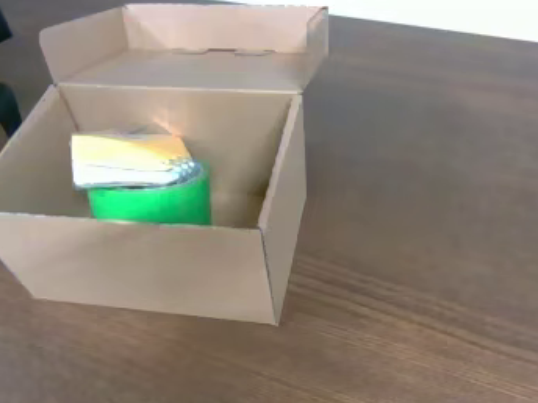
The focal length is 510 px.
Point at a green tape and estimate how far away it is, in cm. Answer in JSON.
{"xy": [177, 202], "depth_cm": 34.9}
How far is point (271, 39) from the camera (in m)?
0.463
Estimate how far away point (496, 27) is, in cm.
58.1
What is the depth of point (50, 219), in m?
0.303
